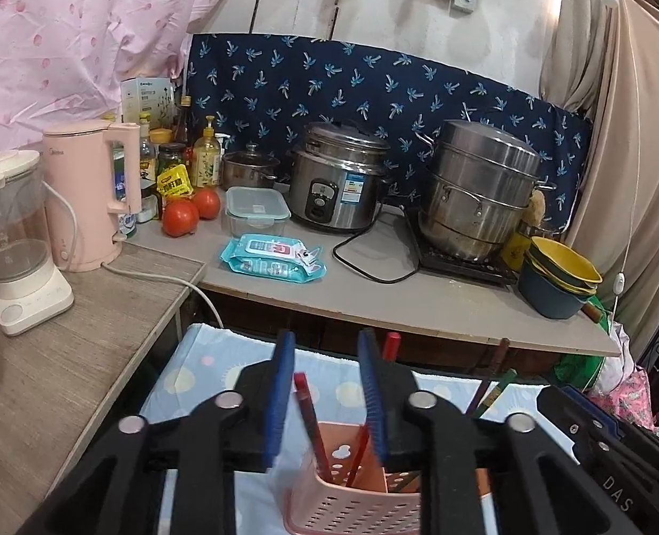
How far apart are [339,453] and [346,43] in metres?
1.033

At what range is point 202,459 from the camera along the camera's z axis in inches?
2.28

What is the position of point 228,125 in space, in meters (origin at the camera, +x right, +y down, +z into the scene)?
(-0.351, -0.491, 1.029)

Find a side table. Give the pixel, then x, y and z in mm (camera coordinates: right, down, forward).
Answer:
(58,359), at (-346, 124, 302)

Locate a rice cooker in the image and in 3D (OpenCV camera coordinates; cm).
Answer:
(336,188), at (1.6, -19.0, 77.9)

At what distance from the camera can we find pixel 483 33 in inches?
33.87

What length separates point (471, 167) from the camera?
67.1 centimetres

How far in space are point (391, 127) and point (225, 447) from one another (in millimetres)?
1049

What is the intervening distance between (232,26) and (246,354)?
3.609 feet

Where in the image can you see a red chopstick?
(307,418)

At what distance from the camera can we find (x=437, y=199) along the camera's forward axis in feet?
2.502

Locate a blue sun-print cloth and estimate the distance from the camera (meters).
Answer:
[197,381], 0.395 meters

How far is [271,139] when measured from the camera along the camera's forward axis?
1.045m

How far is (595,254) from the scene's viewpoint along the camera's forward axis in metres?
0.936

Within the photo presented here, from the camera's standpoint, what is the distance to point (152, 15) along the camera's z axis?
23.42 inches

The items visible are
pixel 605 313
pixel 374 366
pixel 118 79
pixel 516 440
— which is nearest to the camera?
pixel 516 440

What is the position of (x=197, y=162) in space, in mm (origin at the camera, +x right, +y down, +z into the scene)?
(-379, -300, 857)

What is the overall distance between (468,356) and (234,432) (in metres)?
0.815

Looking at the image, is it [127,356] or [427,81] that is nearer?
[127,356]

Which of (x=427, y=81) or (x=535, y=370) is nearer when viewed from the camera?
(x=535, y=370)

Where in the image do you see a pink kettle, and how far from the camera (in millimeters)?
(84,194), 406 millimeters

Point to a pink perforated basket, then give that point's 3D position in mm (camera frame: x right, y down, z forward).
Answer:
(352, 504), at (18, 183, 205)

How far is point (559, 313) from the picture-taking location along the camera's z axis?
693 millimetres
